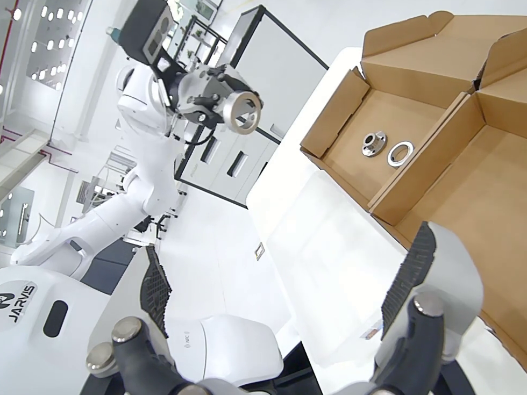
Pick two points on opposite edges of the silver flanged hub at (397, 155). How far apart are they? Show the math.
Physical size ≈ 5.2 cm
Edges: (390, 165), (409, 141)
Size in the image = √((409 − 390)² + (165 − 141)²) = 31 px
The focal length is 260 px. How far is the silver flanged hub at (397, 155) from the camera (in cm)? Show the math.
Depth = focal length × physical size ÷ size in the image = 260 × 5.2 ÷ 31 = 43.6 cm
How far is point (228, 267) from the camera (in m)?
2.634
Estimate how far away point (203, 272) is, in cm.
317.0
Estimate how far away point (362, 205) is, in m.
0.425
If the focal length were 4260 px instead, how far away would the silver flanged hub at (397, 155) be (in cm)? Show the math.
Depth = focal length × physical size ÷ size in the image = 4260 × 5.2 ÷ 31 = 714.6 cm
